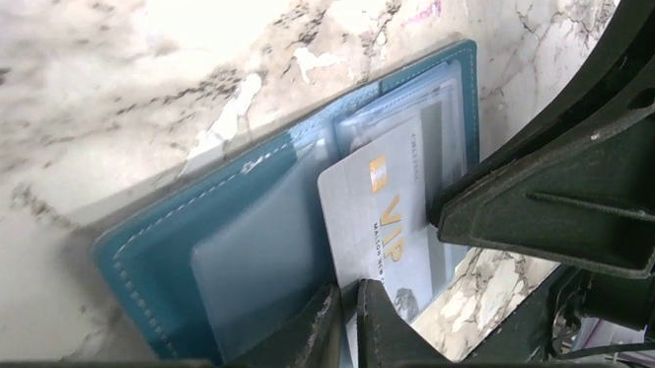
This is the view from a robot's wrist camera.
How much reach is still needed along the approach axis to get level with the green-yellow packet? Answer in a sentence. I'd need a view that shows the green-yellow packet, and this one doesn't.
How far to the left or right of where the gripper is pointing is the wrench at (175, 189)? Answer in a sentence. This photo doesn't show any wrench.
Find a silver card and give the pixel. (384, 220)
